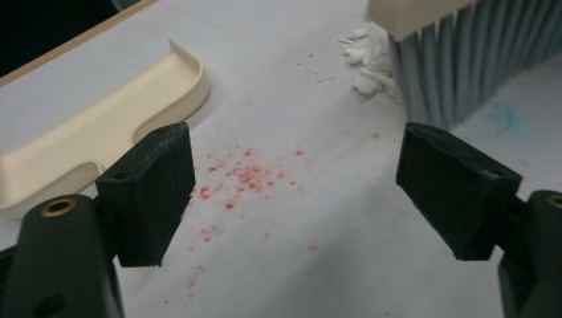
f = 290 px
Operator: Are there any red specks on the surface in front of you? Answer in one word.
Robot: Yes
Operator: Say whether the spot at pixel [383, 257] is located less than 8 cm from the camera that shot this.
Robot: No.
Operator: What's the depth to the spot at pixel [162, 151]? Report lengths in cm. Just the number.
Robot: 8
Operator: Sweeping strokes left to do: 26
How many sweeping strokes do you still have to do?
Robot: I have 26 sweeping strokes left to do.
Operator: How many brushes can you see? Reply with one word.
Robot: One
Operator: Using depth, how far is the spot at pixel [162, 151] from the white scraps at [371, 62]? Report lengths in cm. Just the number.
Robot: 16
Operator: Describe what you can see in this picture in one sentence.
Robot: Two black gripper fingers are held over a white surface scattered with red crumbs, with a cream-coloured tray-like piece on the left and a grey-bristled brush beside some white scraps on the right.
Operator: Answer this for the image: the white scraps at [371, 62] closer to the camera than the spot at pixel [194, 20]?
Robot: Yes.
